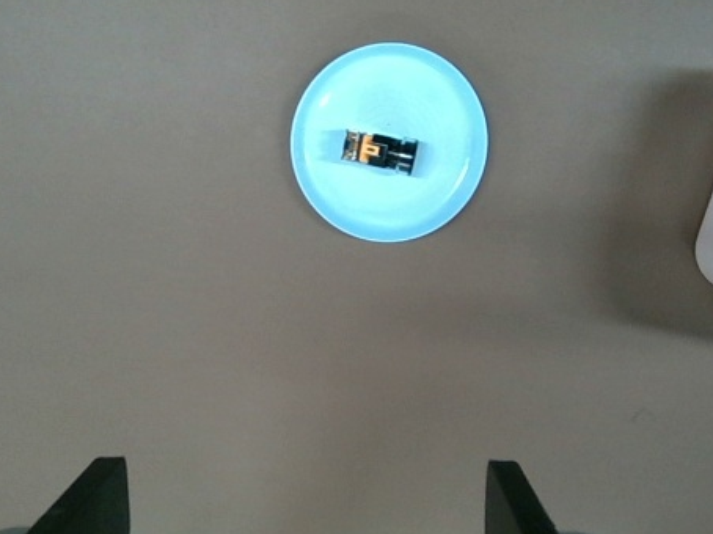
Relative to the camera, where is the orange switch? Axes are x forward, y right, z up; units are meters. (0.558, 0.031, 0.103)
